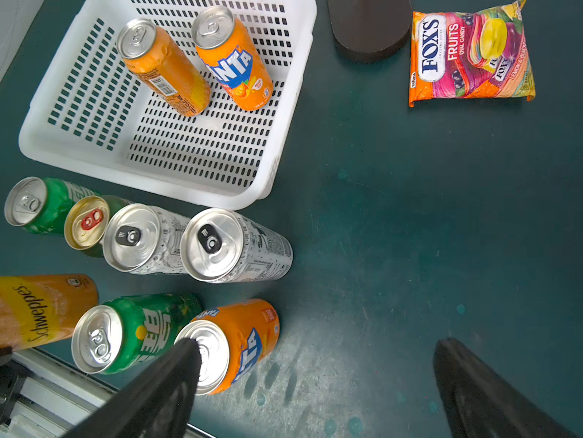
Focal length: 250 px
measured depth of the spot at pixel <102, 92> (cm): 39.3
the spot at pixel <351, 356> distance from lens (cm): 29.2
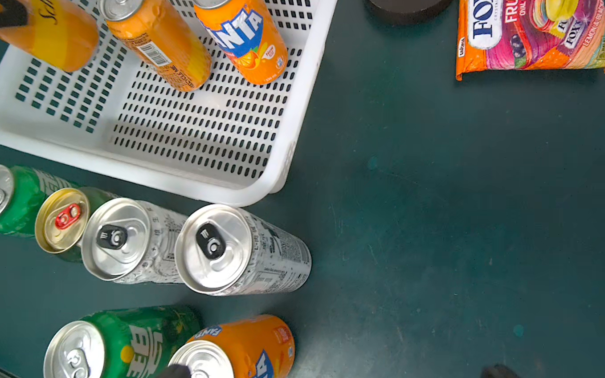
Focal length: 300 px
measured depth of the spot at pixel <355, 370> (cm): 28.4
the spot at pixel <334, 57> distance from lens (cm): 40.1
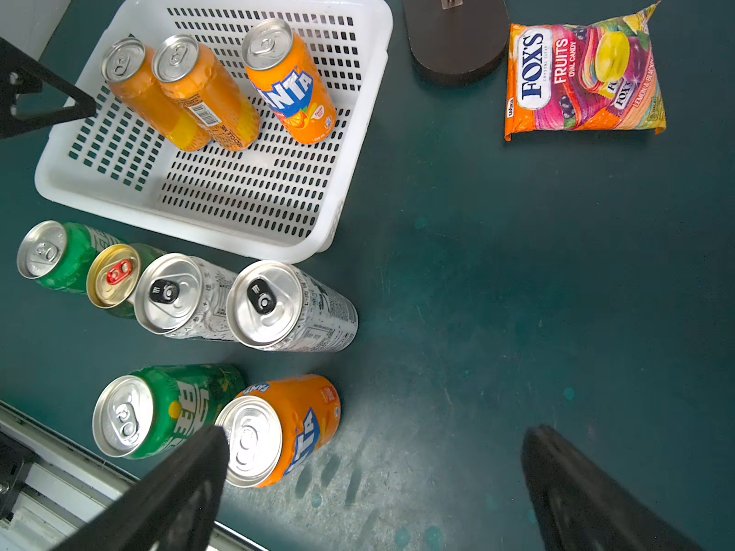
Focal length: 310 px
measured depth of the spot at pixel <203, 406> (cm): 27.8
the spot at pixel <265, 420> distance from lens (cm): 21.8
